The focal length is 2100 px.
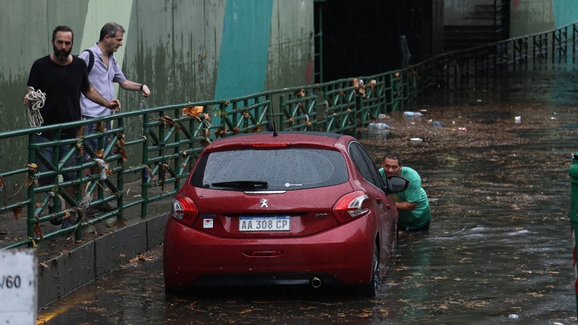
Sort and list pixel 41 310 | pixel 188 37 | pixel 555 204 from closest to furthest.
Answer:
pixel 41 310 → pixel 555 204 → pixel 188 37

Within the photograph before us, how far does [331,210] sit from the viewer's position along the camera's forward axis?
50.8ft

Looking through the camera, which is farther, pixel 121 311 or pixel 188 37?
pixel 188 37

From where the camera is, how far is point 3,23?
2203 centimetres

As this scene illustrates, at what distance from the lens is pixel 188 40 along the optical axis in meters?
33.1

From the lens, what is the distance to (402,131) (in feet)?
144

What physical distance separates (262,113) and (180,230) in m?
14.2

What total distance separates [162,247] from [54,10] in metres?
4.80

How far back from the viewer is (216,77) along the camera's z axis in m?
35.6

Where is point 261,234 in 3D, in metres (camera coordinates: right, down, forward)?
(-0.20, 0.53, 15.43)

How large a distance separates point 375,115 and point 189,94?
1591 centimetres

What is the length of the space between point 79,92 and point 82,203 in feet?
5.94

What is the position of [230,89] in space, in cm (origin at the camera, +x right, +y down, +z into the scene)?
(-104, -128, 3692)

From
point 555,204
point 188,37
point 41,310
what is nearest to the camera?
point 41,310

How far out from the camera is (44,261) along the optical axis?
15.7 meters

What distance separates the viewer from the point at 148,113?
2085 centimetres

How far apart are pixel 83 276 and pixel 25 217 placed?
2779 mm

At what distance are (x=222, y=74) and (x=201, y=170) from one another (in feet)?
65.2

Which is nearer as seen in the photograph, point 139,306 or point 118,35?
point 139,306

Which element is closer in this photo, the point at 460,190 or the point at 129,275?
the point at 129,275

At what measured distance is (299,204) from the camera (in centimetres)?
1546

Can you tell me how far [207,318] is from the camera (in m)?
14.8

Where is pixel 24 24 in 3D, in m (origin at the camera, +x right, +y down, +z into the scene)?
(-2.89, -1.50, 22.86)
